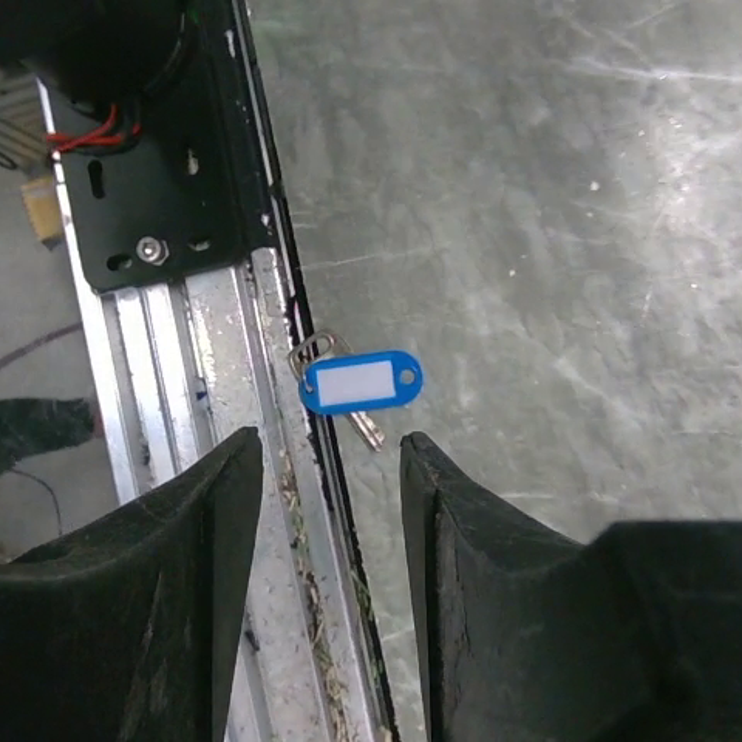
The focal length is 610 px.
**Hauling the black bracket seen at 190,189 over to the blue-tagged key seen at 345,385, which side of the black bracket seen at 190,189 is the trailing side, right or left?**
left

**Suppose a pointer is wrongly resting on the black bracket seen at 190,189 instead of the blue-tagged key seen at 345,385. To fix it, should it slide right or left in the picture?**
right

